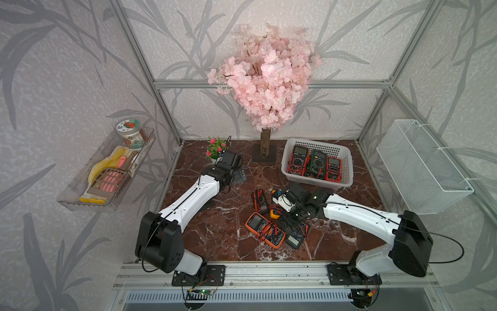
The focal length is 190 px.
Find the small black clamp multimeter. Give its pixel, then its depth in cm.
(260, 203), 90.6 cm
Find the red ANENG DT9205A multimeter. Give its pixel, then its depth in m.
(298, 163), 1.003 m
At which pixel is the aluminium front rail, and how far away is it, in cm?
(248, 273), 76.6 cm
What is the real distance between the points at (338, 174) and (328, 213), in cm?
48.7
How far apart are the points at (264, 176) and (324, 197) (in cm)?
50.5
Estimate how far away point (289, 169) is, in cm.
99.5
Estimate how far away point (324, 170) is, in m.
1.00
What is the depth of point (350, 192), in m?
0.99
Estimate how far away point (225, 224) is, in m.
0.89
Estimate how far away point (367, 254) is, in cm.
60.2
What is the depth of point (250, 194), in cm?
96.6
